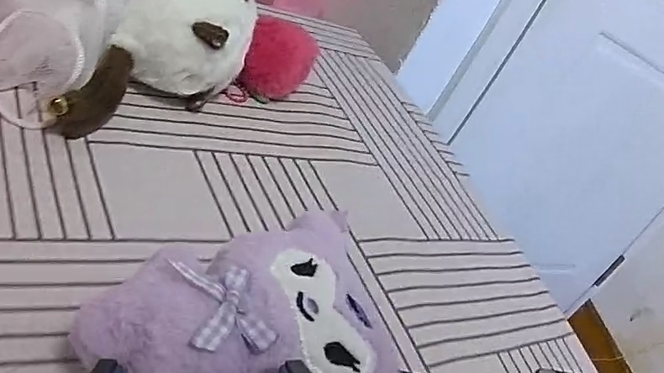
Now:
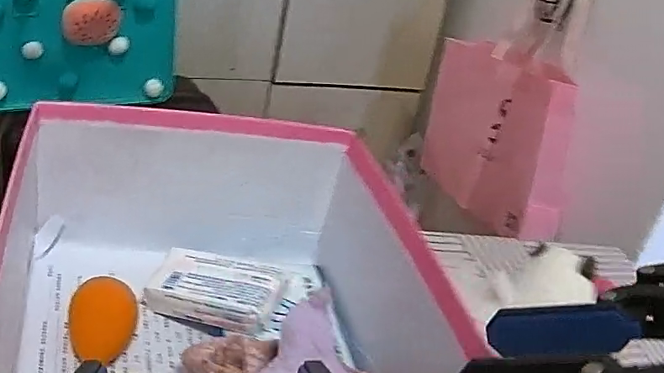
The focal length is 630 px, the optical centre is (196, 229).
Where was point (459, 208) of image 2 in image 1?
hidden
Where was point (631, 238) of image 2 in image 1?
[393, 46]
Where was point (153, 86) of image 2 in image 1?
out of view
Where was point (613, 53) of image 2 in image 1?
out of view
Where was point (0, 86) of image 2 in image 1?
out of view
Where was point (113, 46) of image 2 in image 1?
out of view
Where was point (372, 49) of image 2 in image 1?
out of view
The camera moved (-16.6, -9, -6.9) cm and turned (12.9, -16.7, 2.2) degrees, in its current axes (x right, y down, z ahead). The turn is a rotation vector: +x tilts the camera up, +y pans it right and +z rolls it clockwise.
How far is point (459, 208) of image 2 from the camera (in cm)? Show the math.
In image 1: hidden, so can't triangulate
Estimated depth ~ 104.9 cm
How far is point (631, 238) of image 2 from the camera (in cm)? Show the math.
In image 1: (393, 46)
Lens distortion: too large to triangulate
Estimated depth ~ 70.5 cm
